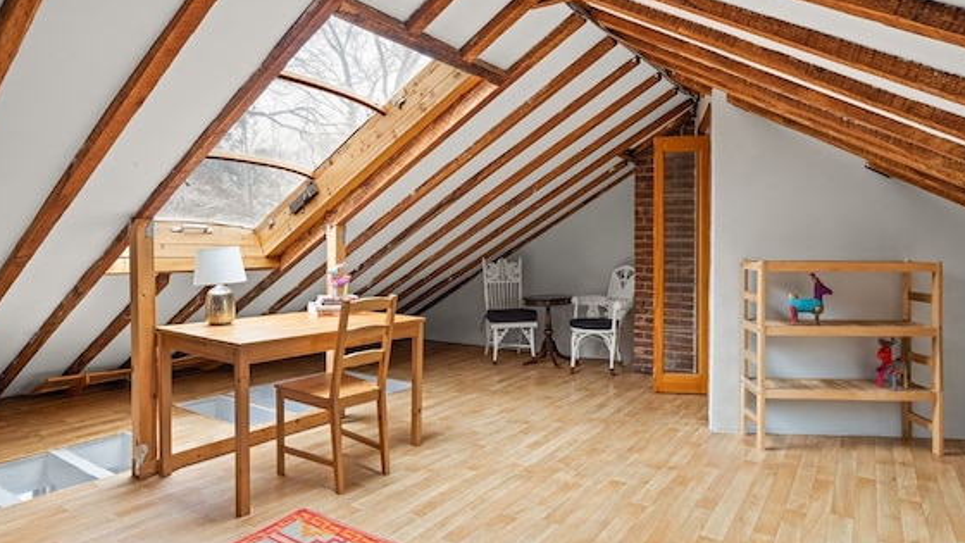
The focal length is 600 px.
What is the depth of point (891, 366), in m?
3.592
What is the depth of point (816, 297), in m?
3.686
